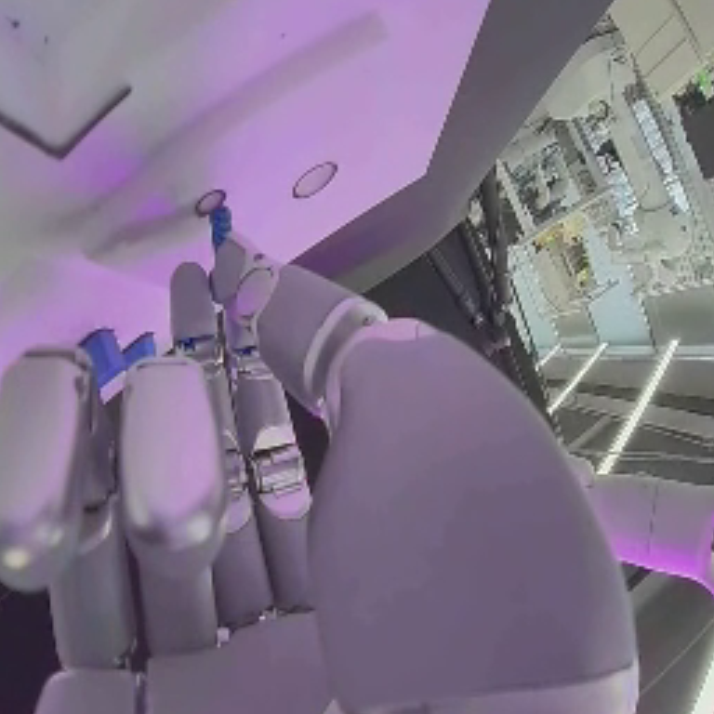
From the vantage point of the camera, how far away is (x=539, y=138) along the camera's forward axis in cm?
276.5

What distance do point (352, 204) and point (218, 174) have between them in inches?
5.02

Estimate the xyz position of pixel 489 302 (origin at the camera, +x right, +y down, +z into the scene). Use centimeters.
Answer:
(25.1, -8.4, 68.7)

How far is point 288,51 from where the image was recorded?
0.089 metres

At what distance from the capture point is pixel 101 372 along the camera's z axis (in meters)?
0.142

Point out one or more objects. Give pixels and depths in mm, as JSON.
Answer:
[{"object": "small blue peg", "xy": [221, 224], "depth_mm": 128}, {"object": "board", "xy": [104, 29], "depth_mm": 41}]

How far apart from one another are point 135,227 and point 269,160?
0.051 meters

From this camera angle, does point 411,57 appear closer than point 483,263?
Yes

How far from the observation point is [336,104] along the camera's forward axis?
0.415 feet

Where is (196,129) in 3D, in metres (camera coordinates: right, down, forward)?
(-0.044, -0.052, 0.093)

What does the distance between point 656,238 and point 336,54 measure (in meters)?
3.319

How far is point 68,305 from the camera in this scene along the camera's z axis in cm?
11.6

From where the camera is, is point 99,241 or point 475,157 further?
point 475,157

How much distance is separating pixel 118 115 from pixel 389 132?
13.0cm

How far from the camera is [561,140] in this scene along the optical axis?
272.2 centimetres

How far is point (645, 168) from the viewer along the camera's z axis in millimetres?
2200

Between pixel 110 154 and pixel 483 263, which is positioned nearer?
pixel 110 154

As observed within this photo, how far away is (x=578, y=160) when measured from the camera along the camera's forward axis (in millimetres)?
2699
